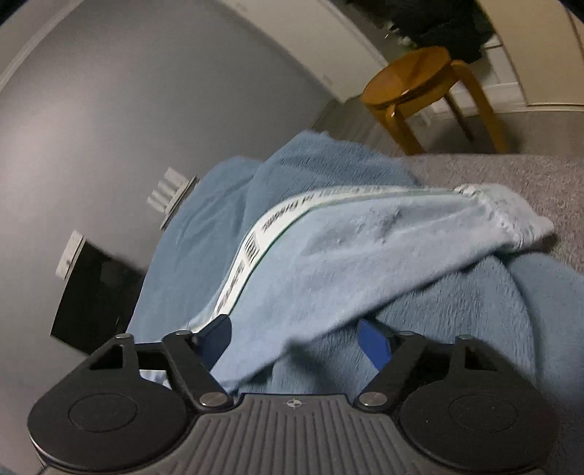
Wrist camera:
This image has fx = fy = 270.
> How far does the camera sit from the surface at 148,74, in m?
1.68 m.
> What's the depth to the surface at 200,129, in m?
1.97 m.
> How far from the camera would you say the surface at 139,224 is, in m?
1.87 m.
